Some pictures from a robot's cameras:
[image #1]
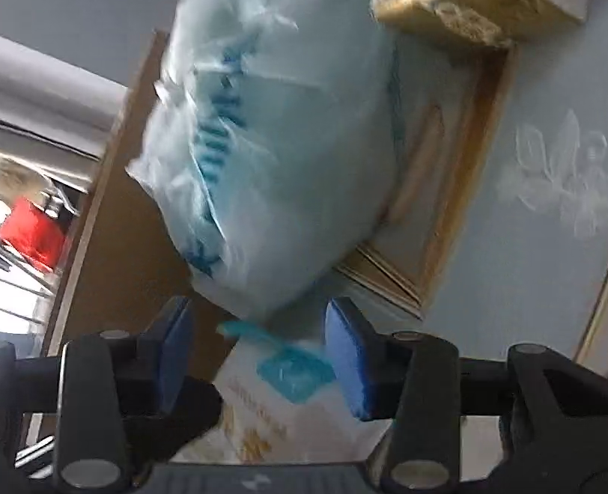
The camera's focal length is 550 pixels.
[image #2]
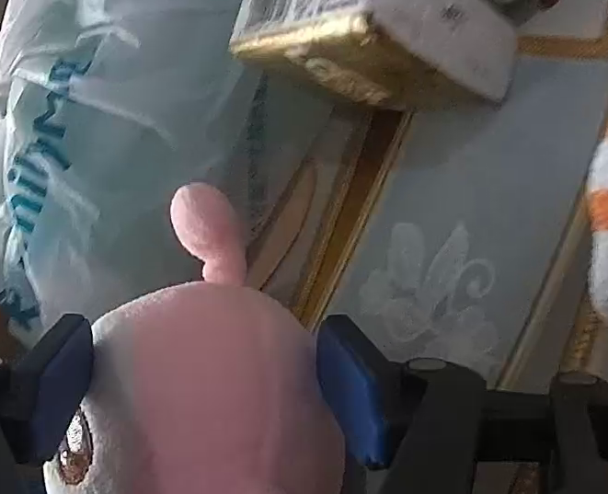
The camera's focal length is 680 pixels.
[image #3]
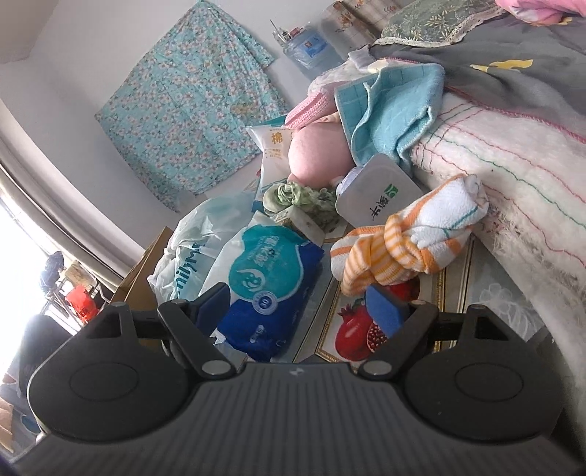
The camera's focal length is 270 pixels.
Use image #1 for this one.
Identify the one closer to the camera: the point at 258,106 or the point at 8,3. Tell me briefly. The point at 258,106, it seems.
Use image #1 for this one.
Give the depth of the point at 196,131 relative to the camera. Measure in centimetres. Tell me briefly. I'd say 27.4 cm.
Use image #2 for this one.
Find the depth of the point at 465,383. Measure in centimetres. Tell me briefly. Its depth is about 9.3 cm.
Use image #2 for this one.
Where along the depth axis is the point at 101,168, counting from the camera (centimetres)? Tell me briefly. Somewhere near 24.2 cm.
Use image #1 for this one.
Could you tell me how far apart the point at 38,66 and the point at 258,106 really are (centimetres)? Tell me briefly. It comes to 164.2 cm.
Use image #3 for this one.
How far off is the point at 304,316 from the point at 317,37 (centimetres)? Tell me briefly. Approximately 165.2 cm.
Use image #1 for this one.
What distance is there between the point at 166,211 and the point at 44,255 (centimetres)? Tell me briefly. The distance is about 215.4 cm.
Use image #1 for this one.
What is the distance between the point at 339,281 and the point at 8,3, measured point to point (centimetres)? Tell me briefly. About 177.5 cm apart.
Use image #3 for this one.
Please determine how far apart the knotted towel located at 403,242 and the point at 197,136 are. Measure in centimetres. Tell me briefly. Best guess: 198.6 cm.
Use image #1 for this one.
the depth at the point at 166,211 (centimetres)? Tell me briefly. It's about 31.7 cm away.
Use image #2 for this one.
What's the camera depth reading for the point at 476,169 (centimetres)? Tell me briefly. I'd estimate 19.0 cm.
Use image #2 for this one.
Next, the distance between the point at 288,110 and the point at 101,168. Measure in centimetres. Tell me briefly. 7.1 cm or so.
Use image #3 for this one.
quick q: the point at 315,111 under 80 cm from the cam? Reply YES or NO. YES.
